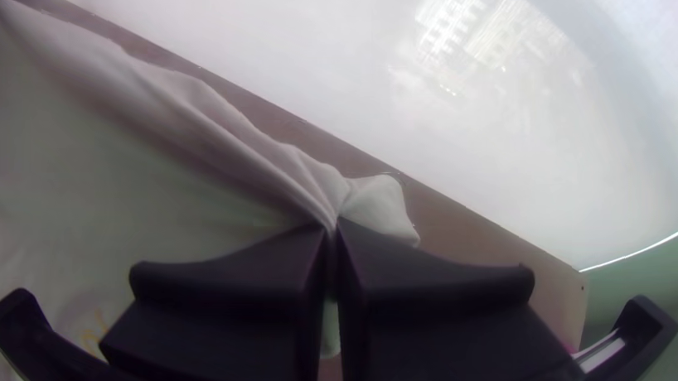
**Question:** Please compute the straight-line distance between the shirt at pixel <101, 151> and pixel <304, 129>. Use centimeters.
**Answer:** 15.6 centimeters

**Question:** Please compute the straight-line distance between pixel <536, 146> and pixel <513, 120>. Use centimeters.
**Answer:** 5.3 centimeters

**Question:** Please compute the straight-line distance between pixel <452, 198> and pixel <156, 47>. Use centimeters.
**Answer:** 30.7 centimeters

